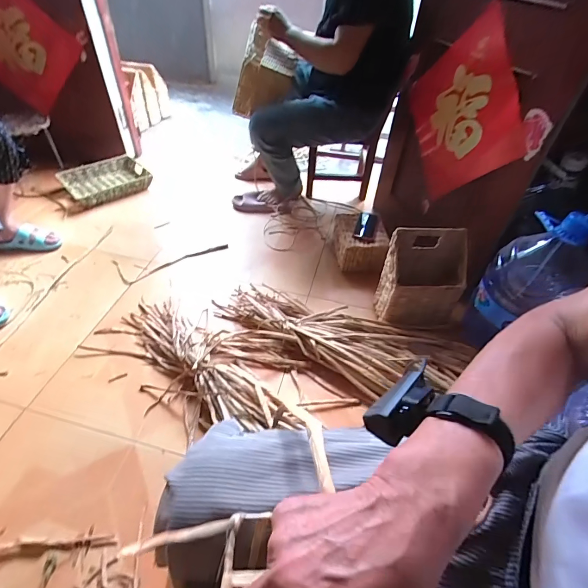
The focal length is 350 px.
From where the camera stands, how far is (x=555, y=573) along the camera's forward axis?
9.45 inches

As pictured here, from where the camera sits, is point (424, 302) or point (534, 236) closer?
point (534, 236)

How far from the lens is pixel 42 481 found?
77.1cm

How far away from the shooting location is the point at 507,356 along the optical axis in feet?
1.015

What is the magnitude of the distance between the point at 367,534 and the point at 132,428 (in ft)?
2.640

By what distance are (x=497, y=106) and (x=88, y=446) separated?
55.01 inches

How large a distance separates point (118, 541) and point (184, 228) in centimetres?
109.3

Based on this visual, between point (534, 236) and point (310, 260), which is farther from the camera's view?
point (310, 260)

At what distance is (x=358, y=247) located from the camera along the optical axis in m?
1.228

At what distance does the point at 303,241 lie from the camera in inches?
55.89

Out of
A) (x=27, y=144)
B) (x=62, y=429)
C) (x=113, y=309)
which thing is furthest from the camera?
(x=27, y=144)

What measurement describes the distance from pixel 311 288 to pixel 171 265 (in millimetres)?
511

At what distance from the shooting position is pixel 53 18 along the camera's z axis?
4.505 ft

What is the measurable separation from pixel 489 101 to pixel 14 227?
5.201ft

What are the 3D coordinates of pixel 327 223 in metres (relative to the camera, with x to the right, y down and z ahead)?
(0.145, -0.305, 1.526)

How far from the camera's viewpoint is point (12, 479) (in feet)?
2.534

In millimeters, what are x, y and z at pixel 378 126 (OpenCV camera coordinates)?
(342, -677, 1430)

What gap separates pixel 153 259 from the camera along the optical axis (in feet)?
4.301

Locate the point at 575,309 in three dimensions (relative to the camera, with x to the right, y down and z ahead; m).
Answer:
(0.250, 0.013, 0.314)

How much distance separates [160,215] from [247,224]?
383 millimetres

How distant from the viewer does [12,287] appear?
3.797 feet

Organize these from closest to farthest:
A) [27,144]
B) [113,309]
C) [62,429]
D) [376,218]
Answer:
[62,429]
[113,309]
[376,218]
[27,144]

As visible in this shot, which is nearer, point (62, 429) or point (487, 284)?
point (62, 429)
